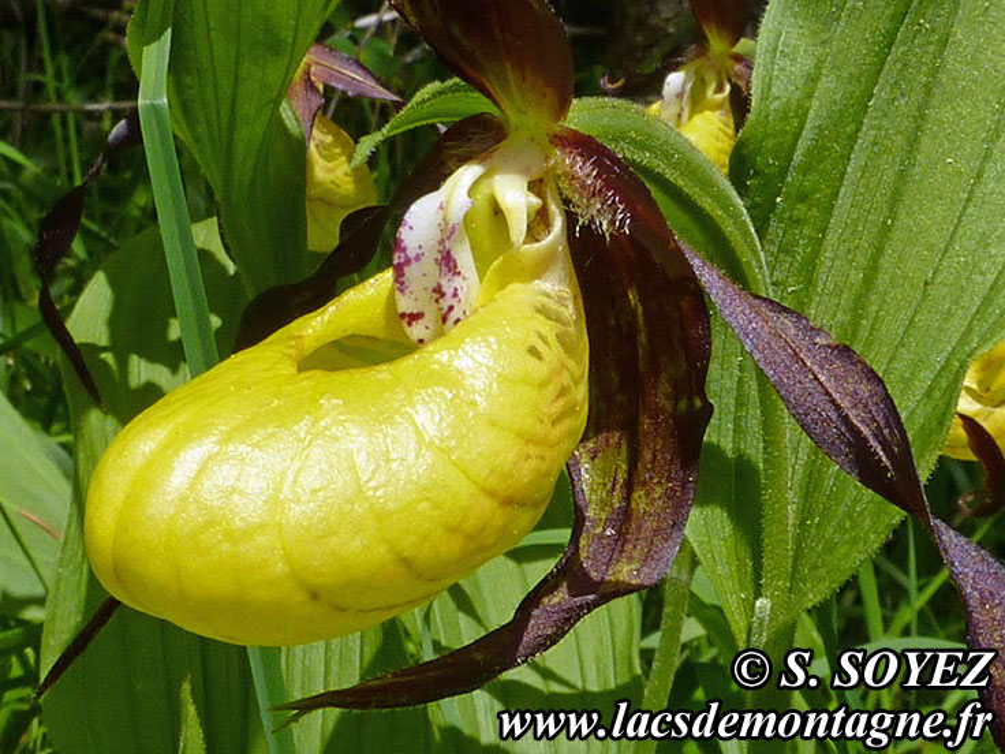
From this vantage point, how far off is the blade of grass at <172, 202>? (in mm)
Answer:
112
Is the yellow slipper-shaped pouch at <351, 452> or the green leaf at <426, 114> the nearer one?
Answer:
yellow slipper-shaped pouch
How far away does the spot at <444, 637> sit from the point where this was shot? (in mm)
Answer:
138
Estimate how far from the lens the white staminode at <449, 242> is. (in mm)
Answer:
118
